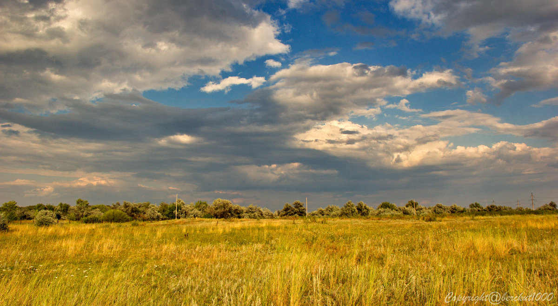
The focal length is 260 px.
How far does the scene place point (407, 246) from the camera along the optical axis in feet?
37.6

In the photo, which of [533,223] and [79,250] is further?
[533,223]

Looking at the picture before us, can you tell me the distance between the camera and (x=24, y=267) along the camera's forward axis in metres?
8.72

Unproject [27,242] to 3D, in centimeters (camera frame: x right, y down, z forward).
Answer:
(-1449, 516, 1473)

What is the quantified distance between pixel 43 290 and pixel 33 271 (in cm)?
359

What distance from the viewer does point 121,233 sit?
19.5m

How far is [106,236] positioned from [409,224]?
1106 inches

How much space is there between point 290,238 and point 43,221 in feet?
89.5

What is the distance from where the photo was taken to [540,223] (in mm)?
21078

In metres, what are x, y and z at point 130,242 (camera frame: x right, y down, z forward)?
(-8.97, 5.38, 15.42)

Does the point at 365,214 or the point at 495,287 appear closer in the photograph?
the point at 495,287

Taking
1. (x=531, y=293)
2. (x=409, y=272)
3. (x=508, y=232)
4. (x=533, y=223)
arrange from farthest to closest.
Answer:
(x=533, y=223)
(x=508, y=232)
(x=409, y=272)
(x=531, y=293)

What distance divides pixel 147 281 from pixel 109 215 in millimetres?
50402

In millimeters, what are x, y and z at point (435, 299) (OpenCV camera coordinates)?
(2949, 2764, 4828)

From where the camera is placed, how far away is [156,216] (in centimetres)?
6300

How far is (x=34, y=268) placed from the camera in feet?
28.9

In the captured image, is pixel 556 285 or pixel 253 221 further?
pixel 253 221

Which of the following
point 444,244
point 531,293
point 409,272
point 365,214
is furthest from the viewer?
point 365,214

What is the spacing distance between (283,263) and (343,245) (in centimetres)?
683

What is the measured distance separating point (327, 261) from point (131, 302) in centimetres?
531

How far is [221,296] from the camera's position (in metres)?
5.30

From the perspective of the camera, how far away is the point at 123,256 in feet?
35.6

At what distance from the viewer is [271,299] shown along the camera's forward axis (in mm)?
4918
